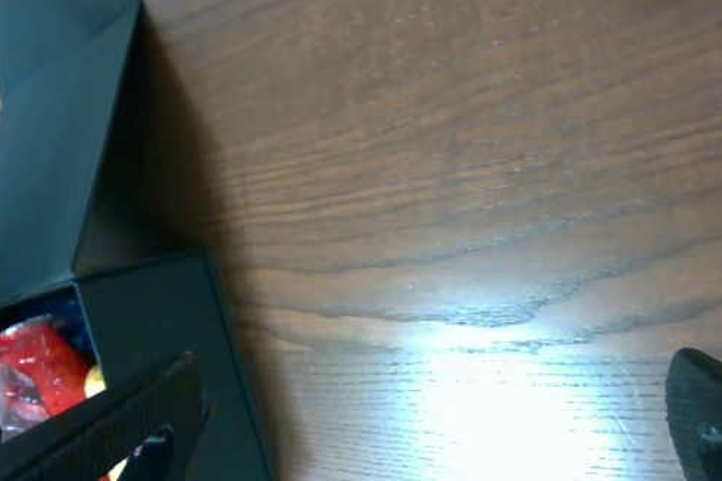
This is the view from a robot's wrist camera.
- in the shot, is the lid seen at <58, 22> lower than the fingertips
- no
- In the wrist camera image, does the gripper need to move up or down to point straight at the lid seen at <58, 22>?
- up
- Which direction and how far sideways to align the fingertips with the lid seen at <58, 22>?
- 0.276 m to the left
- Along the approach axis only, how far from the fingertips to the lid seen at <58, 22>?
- 0.303 m
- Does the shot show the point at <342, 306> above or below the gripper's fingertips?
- above
